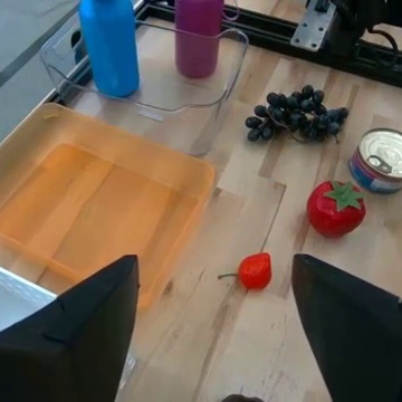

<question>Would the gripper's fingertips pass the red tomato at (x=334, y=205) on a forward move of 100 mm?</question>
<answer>No</answer>
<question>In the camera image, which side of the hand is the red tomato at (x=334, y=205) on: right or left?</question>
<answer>Right</answer>
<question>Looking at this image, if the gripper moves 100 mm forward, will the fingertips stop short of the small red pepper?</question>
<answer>Yes</answer>
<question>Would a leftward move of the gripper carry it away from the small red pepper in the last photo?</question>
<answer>Yes</answer>
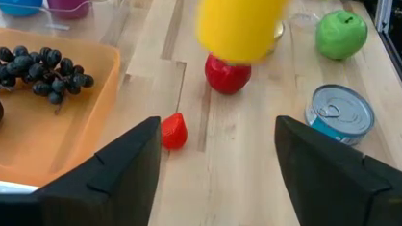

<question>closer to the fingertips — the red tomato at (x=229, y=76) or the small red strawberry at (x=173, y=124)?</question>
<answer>The small red strawberry</answer>
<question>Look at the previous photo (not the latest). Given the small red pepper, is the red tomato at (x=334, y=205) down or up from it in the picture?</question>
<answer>Up</answer>
